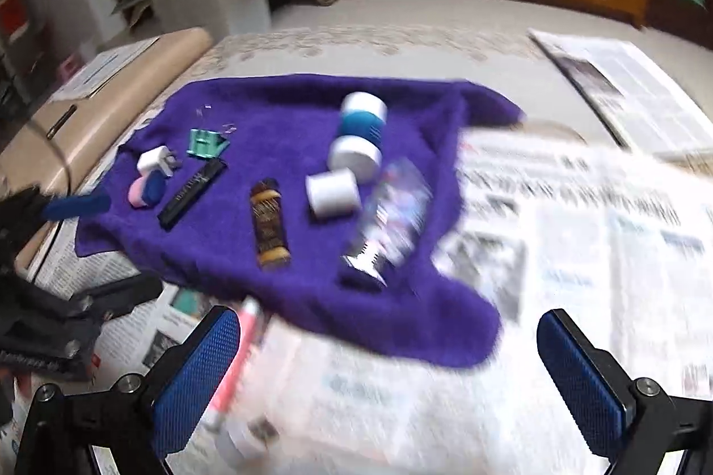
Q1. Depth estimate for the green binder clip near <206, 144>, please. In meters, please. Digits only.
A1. 0.306

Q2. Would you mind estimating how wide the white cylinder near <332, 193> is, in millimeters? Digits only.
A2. 34

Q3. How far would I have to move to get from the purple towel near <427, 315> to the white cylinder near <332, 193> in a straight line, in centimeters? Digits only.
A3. 10.5

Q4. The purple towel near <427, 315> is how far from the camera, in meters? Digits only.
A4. 0.171

